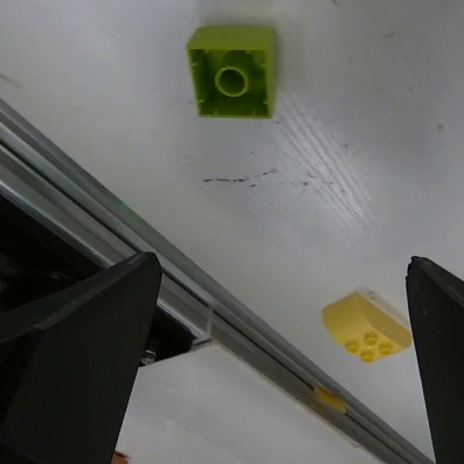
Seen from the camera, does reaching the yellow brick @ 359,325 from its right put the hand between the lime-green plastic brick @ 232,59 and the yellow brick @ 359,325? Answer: no
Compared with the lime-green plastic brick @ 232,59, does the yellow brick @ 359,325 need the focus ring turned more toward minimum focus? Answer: no
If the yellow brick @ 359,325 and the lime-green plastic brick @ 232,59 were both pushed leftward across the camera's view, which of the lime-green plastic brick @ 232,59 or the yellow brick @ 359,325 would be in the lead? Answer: the lime-green plastic brick
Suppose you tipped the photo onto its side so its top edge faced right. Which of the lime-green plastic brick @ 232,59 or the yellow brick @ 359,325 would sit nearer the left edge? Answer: the yellow brick
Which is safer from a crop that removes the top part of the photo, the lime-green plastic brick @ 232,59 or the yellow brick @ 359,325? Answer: the yellow brick
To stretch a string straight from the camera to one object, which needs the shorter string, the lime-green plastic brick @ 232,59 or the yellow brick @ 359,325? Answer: the lime-green plastic brick
